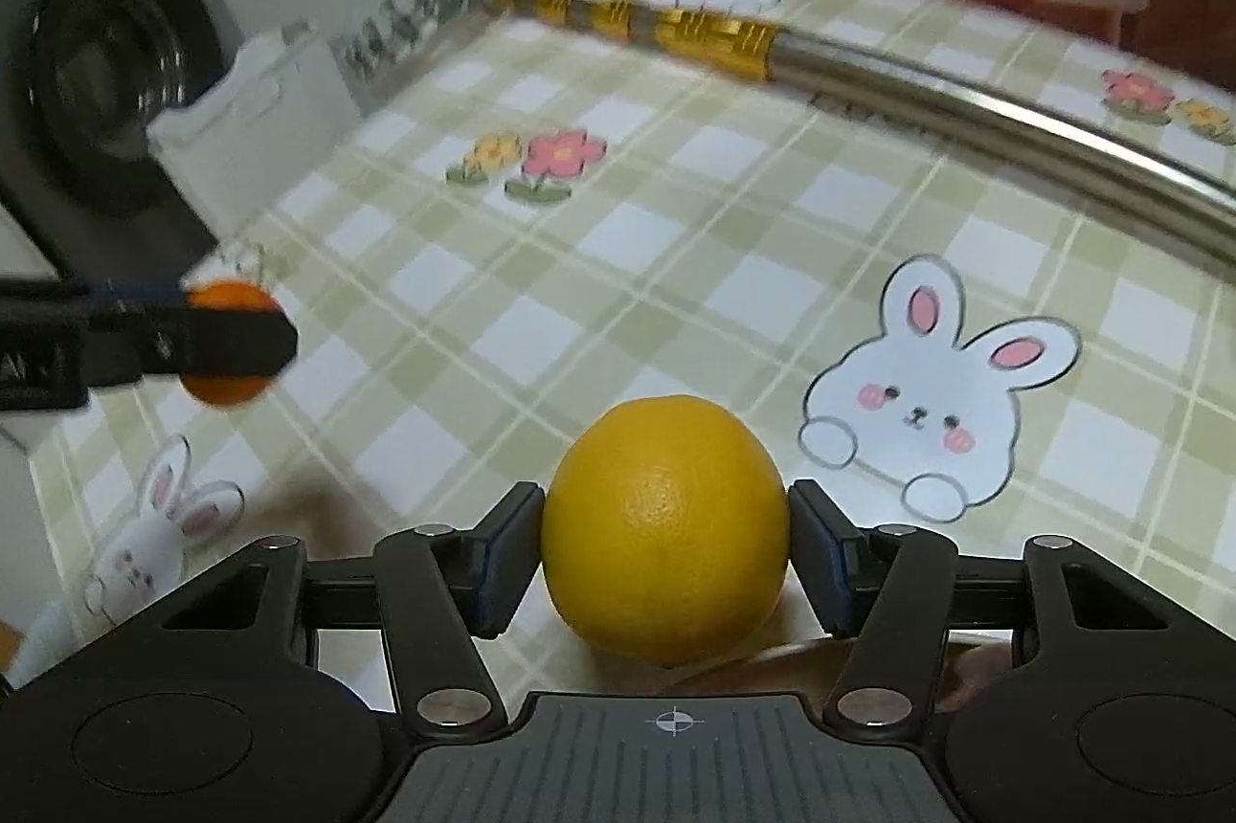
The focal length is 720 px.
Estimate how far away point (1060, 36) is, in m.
0.34
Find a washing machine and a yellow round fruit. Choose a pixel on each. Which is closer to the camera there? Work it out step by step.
Washing machine: pixel (111, 47), depth ≈ 93.5 cm
Yellow round fruit: pixel (663, 536), depth ≈ 11.3 cm
Compare the depths: 11.3 < 93.5
Closer to the camera: yellow round fruit
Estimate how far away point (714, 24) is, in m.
0.34
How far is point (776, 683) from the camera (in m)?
0.15
